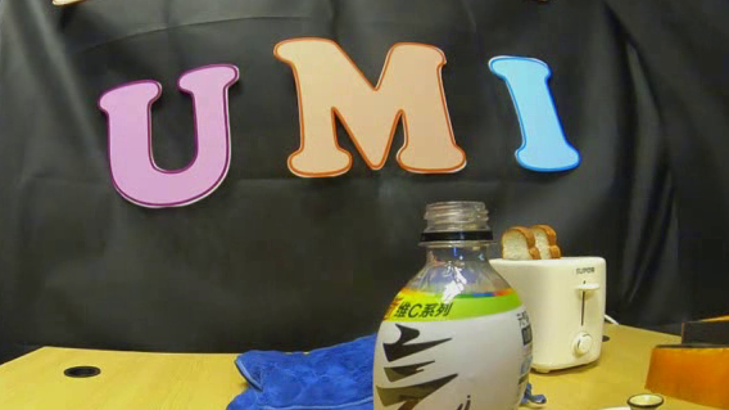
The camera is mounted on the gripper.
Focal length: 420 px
Query: Depth of the spot at (497, 264) from the viewer? Use inches. Return JSON.
Result: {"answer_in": 24.7}
Query: Checking: how far is the spot at (417, 333) from my camera right now? Use inches. Return JSON.
Result: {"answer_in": 5.5}
Query: How much distance separates the camera from the spot at (546, 231)? Use inches. Return JSON.
Result: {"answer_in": 23.2}
Query: Say how far the spot at (497, 264) is from the spot at (81, 271). Use inches. Return JSON.
Result: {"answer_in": 28.7}
Query: The spot at (524, 251) or the spot at (200, 85): which one is nearer the camera? Return JSON.
Result: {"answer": "spot at (524, 251)"}
Query: Tell me the distance from the viewpoint to the spot at (81, 271). Use inches. Return JSON.
Result: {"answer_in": 24.1}
Query: Give me the range from the camera to the spot at (62, 217). Use inches. Return JSON.
Result: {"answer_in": 24.3}
